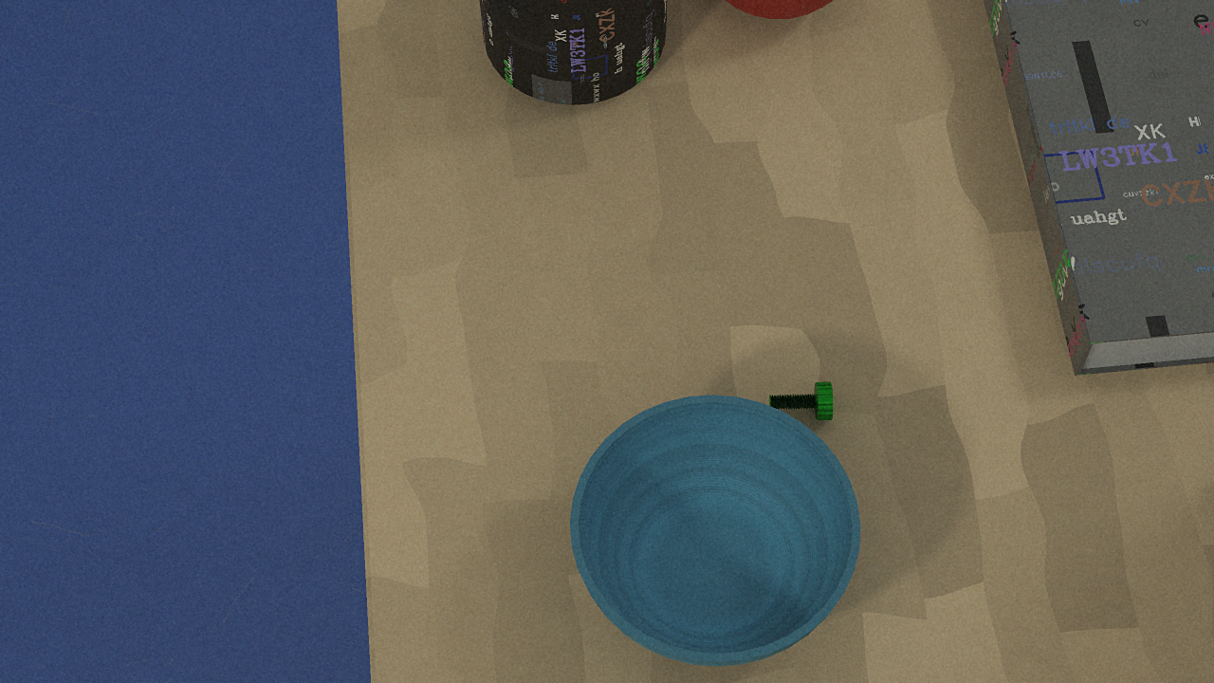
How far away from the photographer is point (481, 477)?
0.74 metres

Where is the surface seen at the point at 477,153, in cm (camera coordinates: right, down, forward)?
(-5.3, -7.7, 81.4)

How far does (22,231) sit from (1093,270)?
1036mm

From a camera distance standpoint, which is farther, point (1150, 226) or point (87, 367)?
point (87, 367)

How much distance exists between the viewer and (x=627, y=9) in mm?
774

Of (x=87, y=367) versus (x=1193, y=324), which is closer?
(x=1193, y=324)

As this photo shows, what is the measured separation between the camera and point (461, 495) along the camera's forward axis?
739 millimetres

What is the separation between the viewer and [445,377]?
763mm

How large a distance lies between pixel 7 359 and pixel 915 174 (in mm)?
913

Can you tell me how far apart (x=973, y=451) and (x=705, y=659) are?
148 millimetres

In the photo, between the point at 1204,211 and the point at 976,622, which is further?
the point at 1204,211

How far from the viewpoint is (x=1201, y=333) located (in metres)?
0.74

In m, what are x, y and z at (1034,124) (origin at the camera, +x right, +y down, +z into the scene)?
(0.169, -0.086, 0.788)

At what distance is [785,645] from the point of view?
66.6cm

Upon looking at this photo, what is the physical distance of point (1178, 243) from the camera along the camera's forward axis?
0.76 m

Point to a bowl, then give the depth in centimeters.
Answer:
[715, 529], 72.7 centimeters

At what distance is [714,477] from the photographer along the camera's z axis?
0.73 metres

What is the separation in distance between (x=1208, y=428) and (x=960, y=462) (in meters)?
0.10
